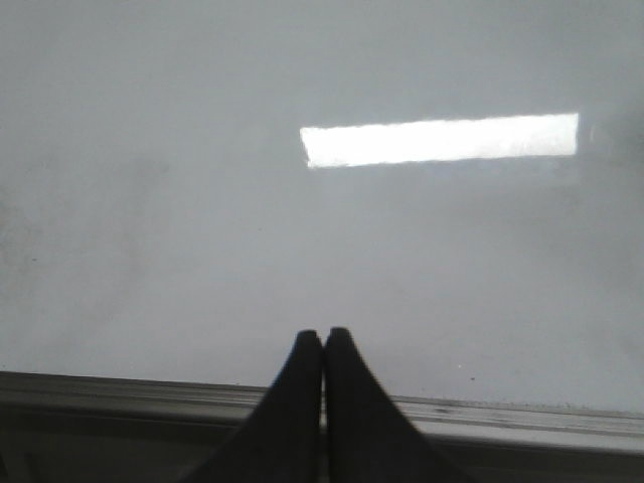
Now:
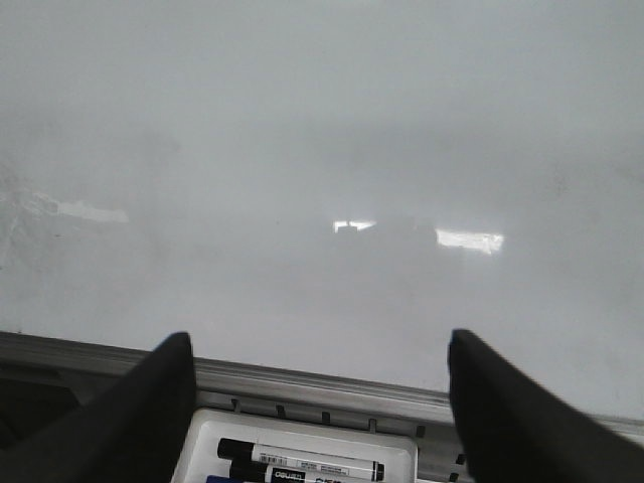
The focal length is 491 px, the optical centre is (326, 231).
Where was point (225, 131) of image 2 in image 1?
[212, 151]
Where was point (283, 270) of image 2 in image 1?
[261, 274]
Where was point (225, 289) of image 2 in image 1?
[200, 300]
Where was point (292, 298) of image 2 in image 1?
[270, 303]
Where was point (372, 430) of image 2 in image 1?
out of view
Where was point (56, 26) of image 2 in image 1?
[72, 81]
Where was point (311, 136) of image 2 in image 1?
[291, 149]
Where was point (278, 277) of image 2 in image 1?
[255, 282]
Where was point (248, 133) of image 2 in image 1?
[232, 151]
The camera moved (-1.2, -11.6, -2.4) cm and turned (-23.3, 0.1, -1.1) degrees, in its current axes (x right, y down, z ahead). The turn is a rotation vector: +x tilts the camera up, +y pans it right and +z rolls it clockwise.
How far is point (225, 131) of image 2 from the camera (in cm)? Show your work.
Same point in image 1: (212, 151)
Lens distortion: small
Without the rotation = (212, 151) rotated by (23.3, -0.1, 1.1) degrees = (195, -85)
Disparity in y = -85 - 131 = -216 px
Pixels from centre = -85 - 231 = -316 px
Depth = (focal length · move down - pixels from centre · move ahead) / disparity = (491 · (-11.6) - (-316) · (-2.4)) / (-216) = (-5695.6 - 758.4) / (-216) = -6454 / (-216) = 29.9 cm
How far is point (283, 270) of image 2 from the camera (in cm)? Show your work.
Same point in image 1: (261, 274)
Lens distortion: small
Without the rotation = (261, 274) rotated by (23.3, -0.1, 1.1) degrees = (258, 67)
Disparity in y = 67 - 270 = -203 px
Pixels from centre = 67 - 231 = -164 px
Depth = (focal length · move down - pixels from centre · move ahead) / disparity = (491 · (-11.6) - (-164) · (-2.4)) / (-203) = (-5695.6 - 393.6) / (-203) = -6089.2 / (-203) = 30.0 cm
